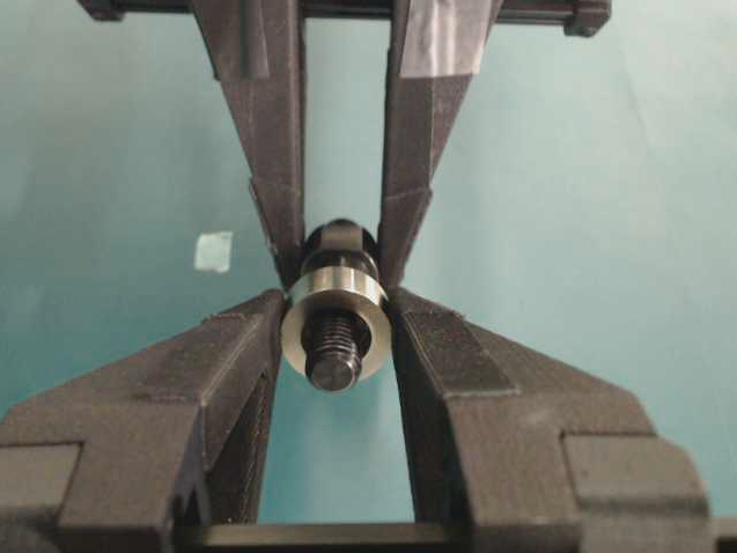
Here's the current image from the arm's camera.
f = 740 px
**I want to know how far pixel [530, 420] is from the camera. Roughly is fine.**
approximately 3 in

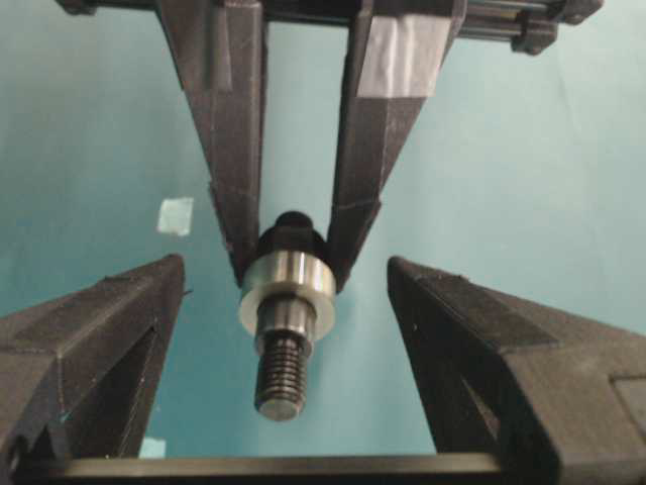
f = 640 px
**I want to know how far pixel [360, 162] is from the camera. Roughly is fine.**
approximately 5 in

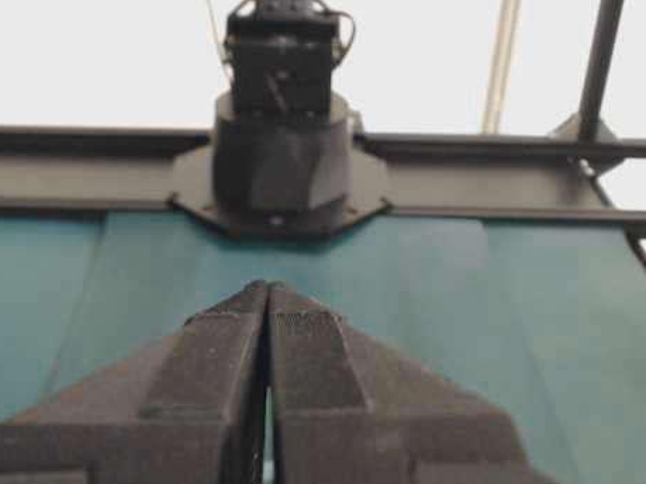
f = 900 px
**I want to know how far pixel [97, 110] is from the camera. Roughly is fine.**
approximately 37 in

